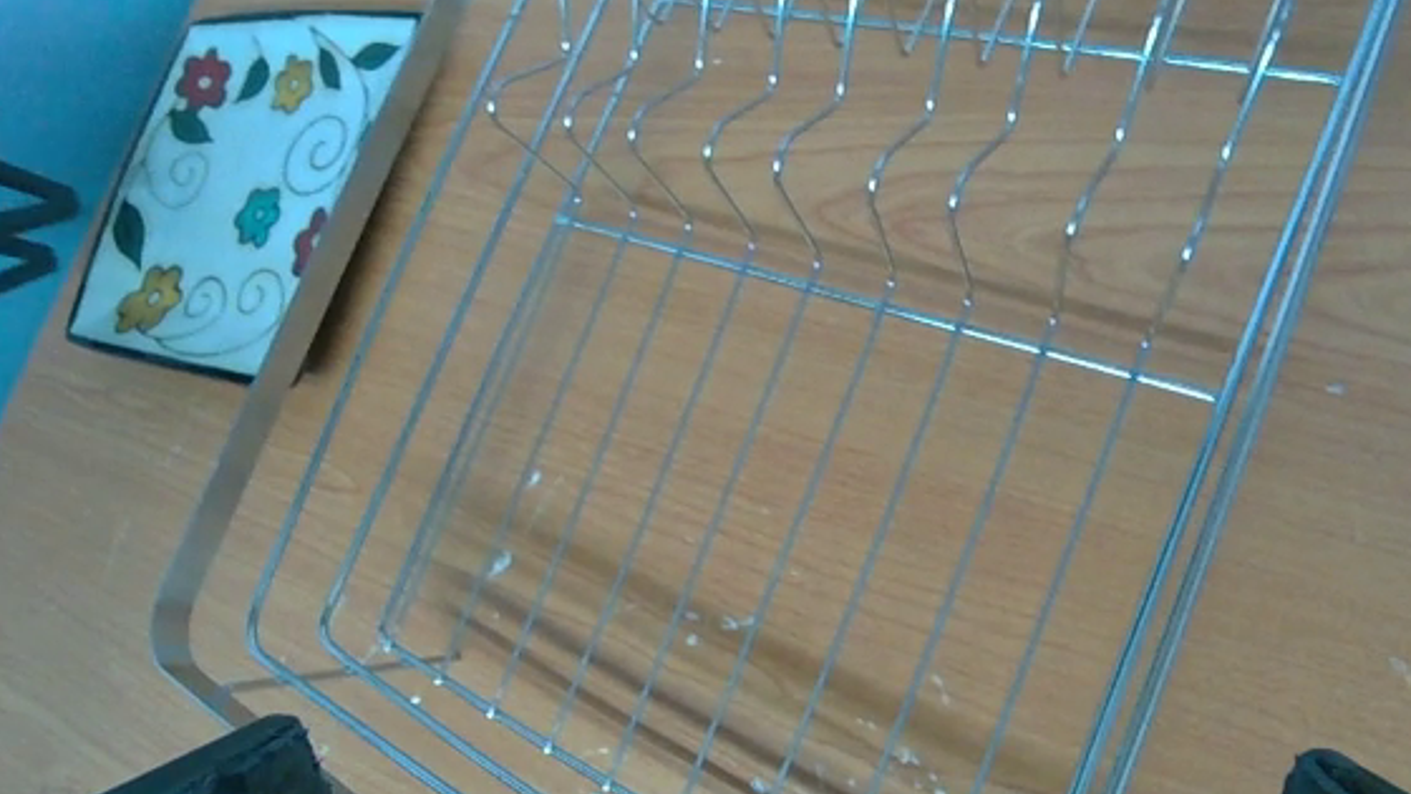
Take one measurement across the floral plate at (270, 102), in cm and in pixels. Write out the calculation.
Physical size ≈ 21.0 cm
Edge pixels: (150, 357), (309, 14)
Size in the image = √((309 - 150)² + (357 - 14)²) = 378 px
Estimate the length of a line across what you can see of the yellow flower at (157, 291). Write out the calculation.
Physical size ≈ 4.8 cm
Edge pixels: (121, 332), (179, 268)
Size in the image = √((179 - 121)² + (332 - 268)²) = 86 px
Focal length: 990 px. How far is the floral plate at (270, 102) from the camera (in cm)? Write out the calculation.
Distance from the camera = focal length · physical size / size in the image = 990 · 21.0 / 378 = 55.0 cm
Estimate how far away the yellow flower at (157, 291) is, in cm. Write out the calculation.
Distance from the camera = focal length · physical size / size in the image = 990 · 4.8 / 86 = 55.3 cm
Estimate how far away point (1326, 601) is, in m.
0.292
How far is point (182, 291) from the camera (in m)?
0.547
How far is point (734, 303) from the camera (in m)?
0.406
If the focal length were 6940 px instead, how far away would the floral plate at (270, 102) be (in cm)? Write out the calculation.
Distance from the camera = focal length · physical size / size in the image = 6940 · 21.0 / 378 = 385.6 cm
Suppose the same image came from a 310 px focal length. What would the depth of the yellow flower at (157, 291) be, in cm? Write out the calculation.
Distance from the camera = focal length · physical size / size in the image = 310 · 4.8 / 86 = 17.3 cm
